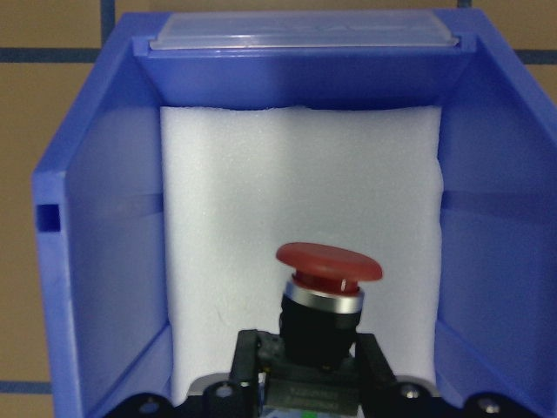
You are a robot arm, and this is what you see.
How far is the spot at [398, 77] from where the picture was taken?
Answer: 8.9 inches.
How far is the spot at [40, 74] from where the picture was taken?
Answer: 11.0 inches.
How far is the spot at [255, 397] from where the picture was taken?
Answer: 5.0 inches.
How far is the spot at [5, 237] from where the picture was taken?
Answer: 11.7 inches.
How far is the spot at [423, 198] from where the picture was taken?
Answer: 10.0 inches.
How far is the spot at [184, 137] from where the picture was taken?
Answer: 9.8 inches.
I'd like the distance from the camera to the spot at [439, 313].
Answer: 10.1 inches.
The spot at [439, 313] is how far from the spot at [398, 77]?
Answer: 5.8 inches.
